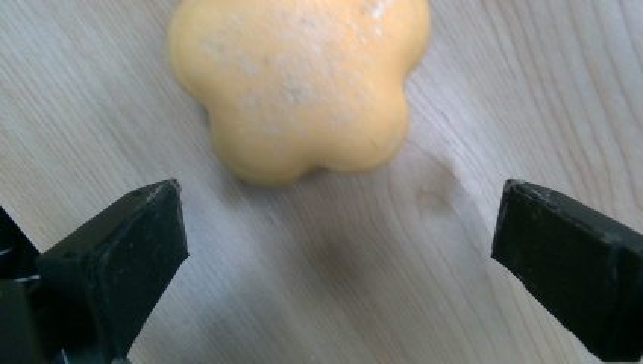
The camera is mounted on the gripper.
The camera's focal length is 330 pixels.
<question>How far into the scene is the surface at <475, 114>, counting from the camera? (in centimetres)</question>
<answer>10.8 centimetres</answer>
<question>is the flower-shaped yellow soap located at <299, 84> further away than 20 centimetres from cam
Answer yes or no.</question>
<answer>No</answer>
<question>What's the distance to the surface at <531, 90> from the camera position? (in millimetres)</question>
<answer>106 millimetres</answer>
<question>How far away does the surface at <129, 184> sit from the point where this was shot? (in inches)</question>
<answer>4.4 inches</answer>
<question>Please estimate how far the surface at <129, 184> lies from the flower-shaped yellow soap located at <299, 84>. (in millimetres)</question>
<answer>75 millimetres</answer>
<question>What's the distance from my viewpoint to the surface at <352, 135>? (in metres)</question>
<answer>0.077 metres</answer>
